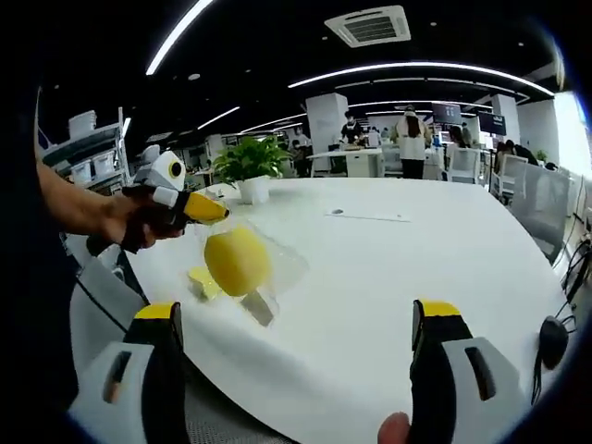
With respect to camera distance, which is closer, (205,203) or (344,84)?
(205,203)

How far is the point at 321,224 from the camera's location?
1.936 feet

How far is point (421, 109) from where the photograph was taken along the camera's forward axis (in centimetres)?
493.5

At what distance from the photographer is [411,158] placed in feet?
7.234

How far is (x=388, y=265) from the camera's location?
13.93 inches

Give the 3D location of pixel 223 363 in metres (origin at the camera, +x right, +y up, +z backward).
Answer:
(-0.103, -0.202, -0.202)

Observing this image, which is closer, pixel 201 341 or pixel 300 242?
pixel 201 341

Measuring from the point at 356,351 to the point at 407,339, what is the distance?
0.239 ft

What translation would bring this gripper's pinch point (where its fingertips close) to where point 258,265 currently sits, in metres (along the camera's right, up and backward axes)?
(-0.050, 0.009, -0.059)

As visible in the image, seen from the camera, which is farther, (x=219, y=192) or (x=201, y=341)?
(x=219, y=192)

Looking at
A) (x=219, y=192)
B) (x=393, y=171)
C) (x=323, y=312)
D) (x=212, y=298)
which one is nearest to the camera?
(x=323, y=312)

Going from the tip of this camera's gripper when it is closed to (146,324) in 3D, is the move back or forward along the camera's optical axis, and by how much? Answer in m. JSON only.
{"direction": "back", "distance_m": 0.063}

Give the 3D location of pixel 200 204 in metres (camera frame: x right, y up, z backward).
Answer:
(-0.111, 0.016, -0.204)

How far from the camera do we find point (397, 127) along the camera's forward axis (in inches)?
88.21

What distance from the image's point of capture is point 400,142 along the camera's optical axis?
223.4cm

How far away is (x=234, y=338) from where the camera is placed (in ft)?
0.809

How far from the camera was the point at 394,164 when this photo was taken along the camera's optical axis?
9.459ft

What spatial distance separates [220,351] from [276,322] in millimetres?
100

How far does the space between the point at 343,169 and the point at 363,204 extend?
3860 mm

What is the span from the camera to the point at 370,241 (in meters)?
0.451

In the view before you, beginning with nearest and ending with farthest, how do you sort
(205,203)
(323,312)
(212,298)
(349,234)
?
1. (205,203)
2. (323,312)
3. (212,298)
4. (349,234)

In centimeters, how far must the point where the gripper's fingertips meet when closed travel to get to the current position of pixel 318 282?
23.3

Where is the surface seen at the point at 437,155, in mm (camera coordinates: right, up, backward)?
(2177, 975, -2356)

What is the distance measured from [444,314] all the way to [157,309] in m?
0.152

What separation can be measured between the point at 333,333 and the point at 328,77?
457.9 cm

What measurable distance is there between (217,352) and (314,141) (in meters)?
6.023

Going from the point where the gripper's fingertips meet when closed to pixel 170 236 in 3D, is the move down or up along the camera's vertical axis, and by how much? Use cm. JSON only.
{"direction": "up", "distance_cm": 3.0}
